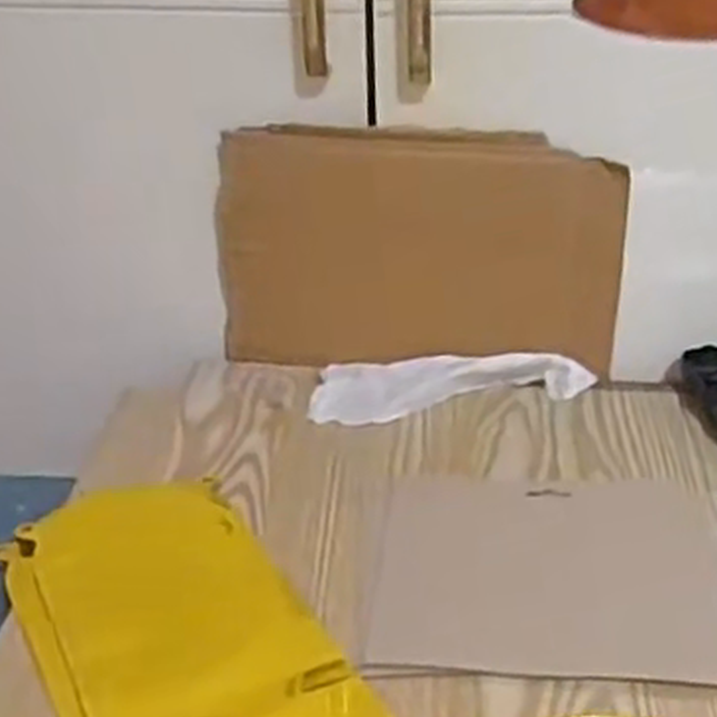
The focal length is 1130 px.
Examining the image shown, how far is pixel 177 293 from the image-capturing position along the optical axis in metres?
1.010

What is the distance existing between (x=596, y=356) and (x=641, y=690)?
0.308 m

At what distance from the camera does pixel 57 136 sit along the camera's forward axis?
37.52 inches

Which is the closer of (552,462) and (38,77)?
(552,462)

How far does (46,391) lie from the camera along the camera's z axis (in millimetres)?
1017

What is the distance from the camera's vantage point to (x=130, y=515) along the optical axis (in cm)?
68.0

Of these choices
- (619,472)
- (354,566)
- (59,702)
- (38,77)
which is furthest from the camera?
(38,77)

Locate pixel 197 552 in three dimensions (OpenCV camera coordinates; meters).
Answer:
(-0.092, 0.111, 0.657)

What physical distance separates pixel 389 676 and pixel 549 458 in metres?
0.225

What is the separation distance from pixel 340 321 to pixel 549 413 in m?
0.167

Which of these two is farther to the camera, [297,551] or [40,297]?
[40,297]

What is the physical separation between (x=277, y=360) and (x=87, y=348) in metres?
0.244

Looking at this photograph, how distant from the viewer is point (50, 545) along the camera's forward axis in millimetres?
664

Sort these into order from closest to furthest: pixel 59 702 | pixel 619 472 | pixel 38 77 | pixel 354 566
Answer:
1. pixel 59 702
2. pixel 354 566
3. pixel 619 472
4. pixel 38 77

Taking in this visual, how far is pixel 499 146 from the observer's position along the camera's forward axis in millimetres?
742

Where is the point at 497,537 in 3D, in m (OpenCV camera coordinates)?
(0.084, 0.108, 0.681)

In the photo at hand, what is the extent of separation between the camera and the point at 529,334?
0.816 meters

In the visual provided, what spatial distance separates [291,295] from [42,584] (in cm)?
28.8

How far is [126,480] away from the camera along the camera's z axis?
0.734 metres

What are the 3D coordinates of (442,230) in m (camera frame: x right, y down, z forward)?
(0.060, -0.090, 0.790)

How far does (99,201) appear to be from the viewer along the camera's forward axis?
98.0 centimetres

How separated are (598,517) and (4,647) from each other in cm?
34.8

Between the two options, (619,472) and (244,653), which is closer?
(244,653)
